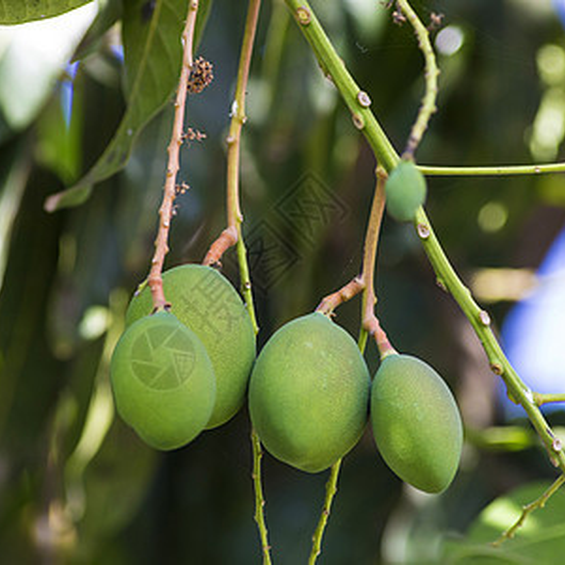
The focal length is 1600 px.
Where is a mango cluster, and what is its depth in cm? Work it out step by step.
Location: (277, 387)
Edge pixels: (119, 341), (462, 439)
Size in pixels = sqrt((462 - 119)^2 + (439 - 341)^2) = 357 px
Real size: about 16.6 cm
Distance from the camera = focal length * real size / size in pixels = 1600 * 16.6 / 357 = 74.4 cm
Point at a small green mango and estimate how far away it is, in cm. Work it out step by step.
Location: (209, 328)
Edge pixels: (177, 268), (243, 402)
Size in pixels = sqrt((243 - 177)^2 + (402 - 268)^2) = 149 px
Real size: about 7.2 cm
Distance from the camera = focal length * real size / size in pixels = 1600 * 7.2 / 149 = 77.3 cm
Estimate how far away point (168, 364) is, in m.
0.71
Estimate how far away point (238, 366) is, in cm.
76.9
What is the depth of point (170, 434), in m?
0.72
